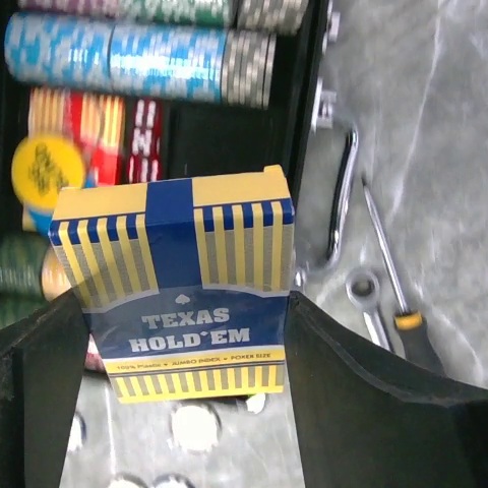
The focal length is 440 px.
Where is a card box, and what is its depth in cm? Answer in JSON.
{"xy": [170, 255], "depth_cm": 12.2}
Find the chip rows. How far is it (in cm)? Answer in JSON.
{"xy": [141, 56], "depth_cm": 26.0}
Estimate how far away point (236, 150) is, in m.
0.294
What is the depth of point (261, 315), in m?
0.139
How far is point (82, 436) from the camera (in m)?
0.359
